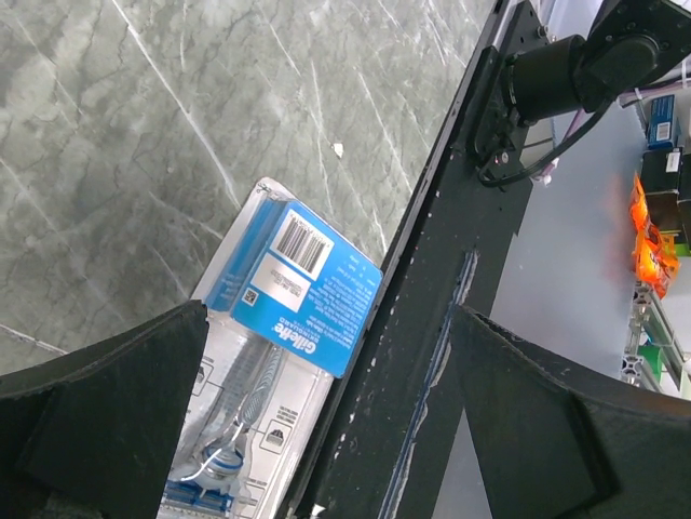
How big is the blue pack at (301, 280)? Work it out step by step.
Real size ≈ 8.8 cm
Edges: (236, 245), (368, 316)
Size in the image = √((368 − 236)² + (316 − 245)²) = 150 px
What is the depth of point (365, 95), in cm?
28.8
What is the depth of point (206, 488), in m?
0.202
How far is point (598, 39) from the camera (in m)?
0.313
